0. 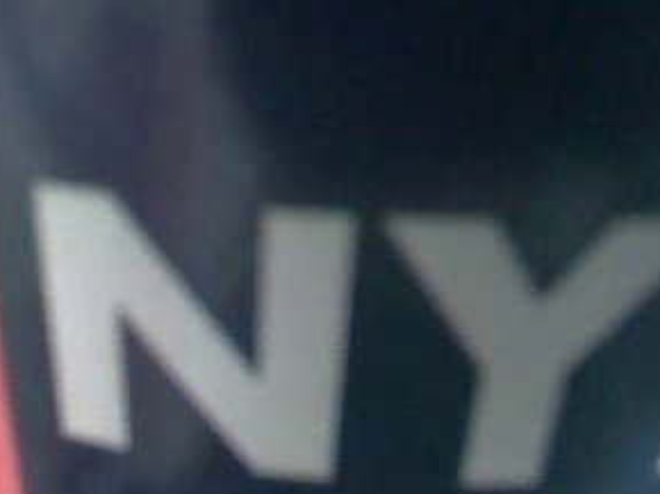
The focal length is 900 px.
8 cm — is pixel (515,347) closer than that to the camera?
Yes.
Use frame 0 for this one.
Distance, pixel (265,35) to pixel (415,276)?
1.2 cm.
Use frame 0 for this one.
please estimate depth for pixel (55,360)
4.2 cm.
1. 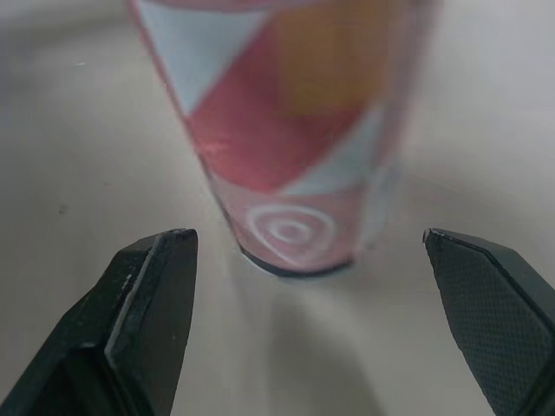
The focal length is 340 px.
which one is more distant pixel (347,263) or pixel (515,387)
Pixel (347,263).
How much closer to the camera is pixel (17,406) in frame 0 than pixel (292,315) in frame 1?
7.3 cm.
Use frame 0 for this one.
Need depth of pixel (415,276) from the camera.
3.9 cm.
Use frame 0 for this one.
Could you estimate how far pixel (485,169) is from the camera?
3.8 cm.
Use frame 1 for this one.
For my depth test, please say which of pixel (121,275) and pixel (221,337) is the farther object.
Pixel (221,337).
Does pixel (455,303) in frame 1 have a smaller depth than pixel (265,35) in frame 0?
No.
